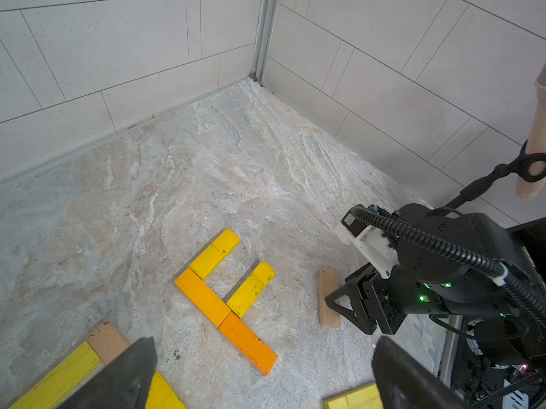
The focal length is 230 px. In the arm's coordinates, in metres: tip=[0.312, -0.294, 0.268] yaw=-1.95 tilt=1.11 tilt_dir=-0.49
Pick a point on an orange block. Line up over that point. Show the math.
Orange block: pixel (233, 328)
Spot straight below the gripper: (224, 376)
Gap right in the picture ≈ 0.007 m
Gap up in the picture ≈ 0.051 m
Picture right, in the arm's axes = (cos(yaw), sin(yaw)) = (cos(-1.95), sin(-1.95)) = (-0.370, -0.929)
Picture up, in the arm's axes = (-sin(yaw), cos(yaw)) = (0.929, -0.370)
Move = gap right × picture right + gap up × picture up = 0.007 × (-0.370, -0.929) + 0.051 × (0.929, -0.370) = (0.045, -0.025) m
Goal = tip + move = (0.312, -0.294) + (0.045, -0.025) = (0.357, -0.319) m
Length of the move = √(0.045² + (-0.025)²) = 0.051 m
Lined up already (within 0.02 m)? 0.051 ≥ 0.02, so no
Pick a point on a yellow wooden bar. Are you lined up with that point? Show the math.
Yellow wooden bar: pixel (227, 242)
Spot straight below the gripper: (224, 376)
Gap right in the picture ≈ -0.014 m
Gap up in the picture ≈ 0.174 m
Picture right, in the arm's axes = (cos(yaw), sin(yaw)) = (cos(-1.95), sin(-1.95)) = (-0.370, -0.929)
Picture up, in the arm's axes = (-sin(yaw), cos(yaw)) = (0.929, -0.370)
Move = gap right × picture right + gap up × picture up = -0.014 × (-0.370, -0.929) + 0.174 × (0.929, -0.370) = (0.167, -0.051) m
Goal = tip + move = (0.312, -0.294) + (0.167, -0.051) = (0.479, -0.345) m
Length of the move = √(0.167² + (-0.051)²) = 0.175 m
Lined up (within 0.02 m)? 0.175 ≥ 0.02, so no
